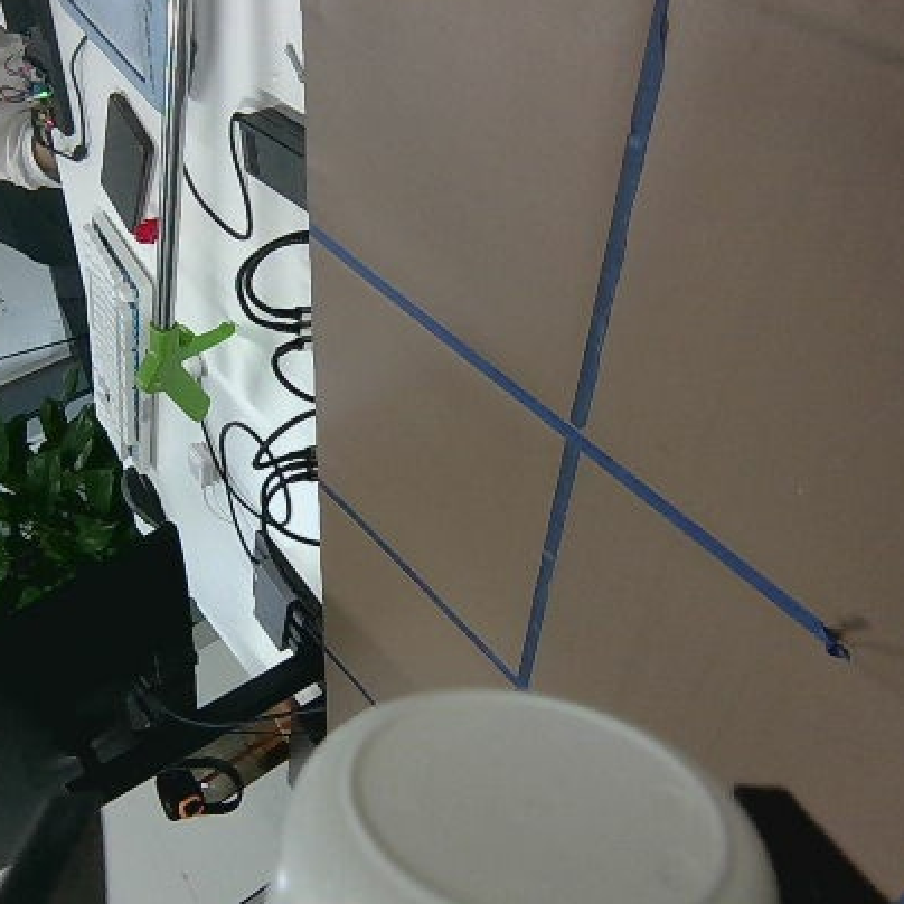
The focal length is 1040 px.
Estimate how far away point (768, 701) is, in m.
0.502
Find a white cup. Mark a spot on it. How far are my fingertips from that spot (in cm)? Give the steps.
Where the fingertips would meet: at (407, 815), depth ~ 16.0 cm
White cup: at (477, 833), depth ~ 11.1 cm
Ahead = object depth - fingertip depth = 11.1 - 16.0 = -4.9 cm
Right of the fingertips ~ 0.4 cm
Down from the fingertips ~ -1.6 cm
Straight-line distance = sqrt(ahead**2 + right**2 + down**2) = sqrt((-4.9)**2 + 0.4**2 + (-1.6)**2) = 5.2 cm
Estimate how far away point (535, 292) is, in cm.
51.2
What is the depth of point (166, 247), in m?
0.892
